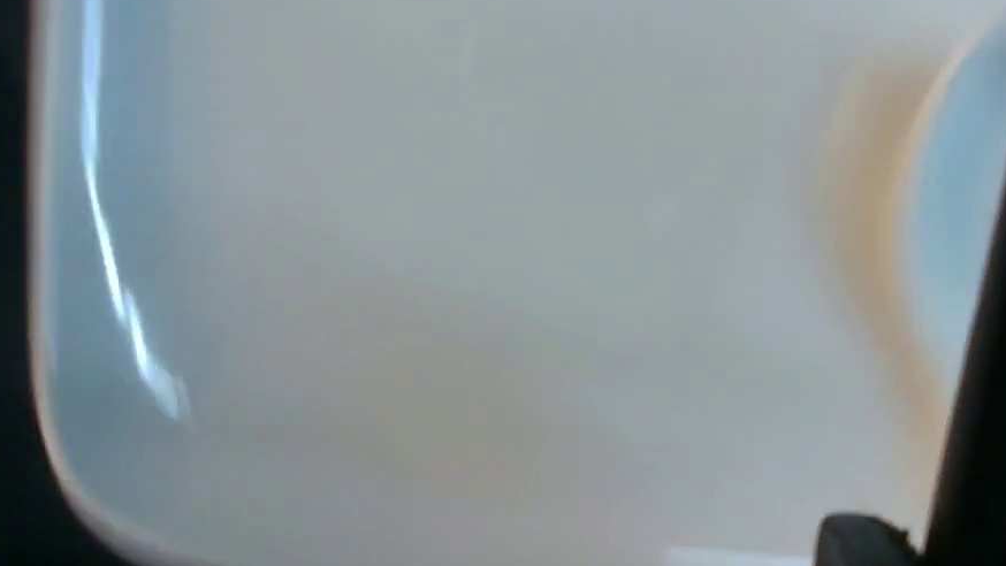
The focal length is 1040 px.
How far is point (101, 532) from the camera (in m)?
0.25
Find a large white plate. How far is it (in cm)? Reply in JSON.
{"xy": [482, 375], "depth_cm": 24.8}
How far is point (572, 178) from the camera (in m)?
0.23
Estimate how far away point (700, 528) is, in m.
0.26
